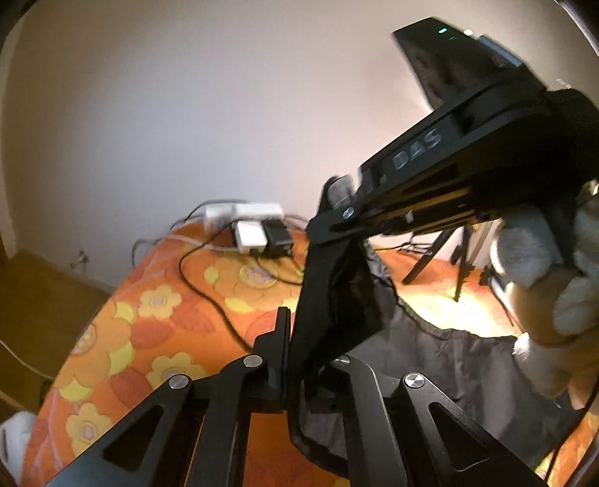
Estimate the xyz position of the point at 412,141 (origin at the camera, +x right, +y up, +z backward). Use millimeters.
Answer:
(42, 38, -77)

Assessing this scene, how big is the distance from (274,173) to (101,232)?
1.825 ft

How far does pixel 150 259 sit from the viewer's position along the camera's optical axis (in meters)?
0.357

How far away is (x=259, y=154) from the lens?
0.439 m

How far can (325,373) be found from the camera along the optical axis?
7.7cm

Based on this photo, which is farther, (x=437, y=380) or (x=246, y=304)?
(x=246, y=304)

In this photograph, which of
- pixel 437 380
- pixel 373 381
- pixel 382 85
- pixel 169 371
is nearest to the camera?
pixel 373 381

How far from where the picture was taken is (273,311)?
0.315 meters

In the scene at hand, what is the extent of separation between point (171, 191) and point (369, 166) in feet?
1.652

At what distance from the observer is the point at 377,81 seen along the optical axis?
0.355m

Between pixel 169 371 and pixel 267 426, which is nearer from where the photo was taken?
pixel 267 426

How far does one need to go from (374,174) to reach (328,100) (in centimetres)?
36.4

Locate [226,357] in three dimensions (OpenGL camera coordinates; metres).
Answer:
(-0.080, -0.124, -0.233)

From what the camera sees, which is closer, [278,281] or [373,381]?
[373,381]

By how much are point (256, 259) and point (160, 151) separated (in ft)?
1.076

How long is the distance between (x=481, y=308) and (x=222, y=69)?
709 millimetres

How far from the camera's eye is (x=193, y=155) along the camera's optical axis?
442 millimetres

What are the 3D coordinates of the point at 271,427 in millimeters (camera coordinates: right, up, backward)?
(-25, -168, -173)

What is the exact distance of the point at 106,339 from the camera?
20.5cm

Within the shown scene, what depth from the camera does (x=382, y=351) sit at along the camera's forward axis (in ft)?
0.860

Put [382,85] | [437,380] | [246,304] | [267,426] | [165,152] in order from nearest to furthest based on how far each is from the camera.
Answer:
[267,426] → [437,380] → [246,304] → [382,85] → [165,152]

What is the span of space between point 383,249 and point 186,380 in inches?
20.20

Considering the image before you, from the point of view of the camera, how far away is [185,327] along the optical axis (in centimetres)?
25.7
